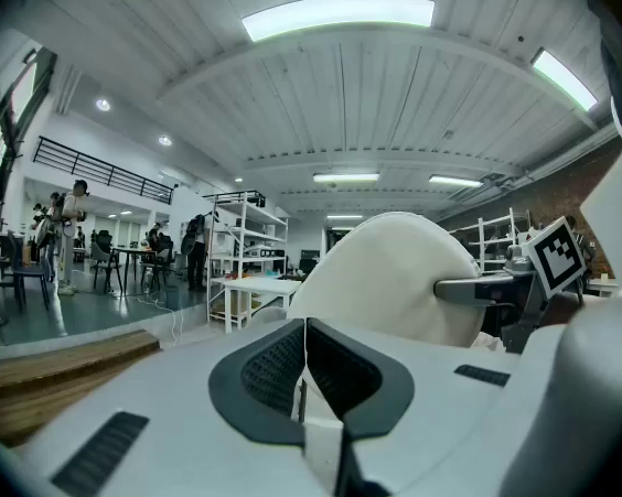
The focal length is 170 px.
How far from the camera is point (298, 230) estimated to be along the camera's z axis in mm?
6577

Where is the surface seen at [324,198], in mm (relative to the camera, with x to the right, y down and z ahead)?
(444, -1576, 5156)

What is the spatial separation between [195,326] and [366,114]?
12.363 feet

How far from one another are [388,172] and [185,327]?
4654 millimetres

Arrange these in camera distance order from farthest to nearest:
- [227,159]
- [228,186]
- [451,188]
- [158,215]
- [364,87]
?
[228,186] > [158,215] > [451,188] > [227,159] > [364,87]

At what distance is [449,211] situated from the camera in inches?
201.71

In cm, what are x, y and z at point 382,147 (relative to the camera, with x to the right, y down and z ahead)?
(121.4, -169.3, 242.3)

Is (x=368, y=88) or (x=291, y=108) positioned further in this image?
(x=291, y=108)

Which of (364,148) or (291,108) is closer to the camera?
(291,108)

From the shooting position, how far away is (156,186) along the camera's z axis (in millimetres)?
5062

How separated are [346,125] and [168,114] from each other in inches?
91.70

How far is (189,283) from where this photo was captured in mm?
3143

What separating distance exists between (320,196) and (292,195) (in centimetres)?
84.3

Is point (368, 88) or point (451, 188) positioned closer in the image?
point (368, 88)

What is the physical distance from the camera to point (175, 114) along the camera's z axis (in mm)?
1317

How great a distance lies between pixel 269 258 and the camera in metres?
3.183

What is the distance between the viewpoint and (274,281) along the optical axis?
224.2cm

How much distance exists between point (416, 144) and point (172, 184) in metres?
8.760

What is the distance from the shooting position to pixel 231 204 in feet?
7.833

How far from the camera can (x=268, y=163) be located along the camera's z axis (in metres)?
2.860

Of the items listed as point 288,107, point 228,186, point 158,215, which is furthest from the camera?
point 228,186

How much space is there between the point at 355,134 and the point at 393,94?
0.876 meters

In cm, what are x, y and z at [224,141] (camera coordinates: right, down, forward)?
(-143.1, -176.9, 226.3)
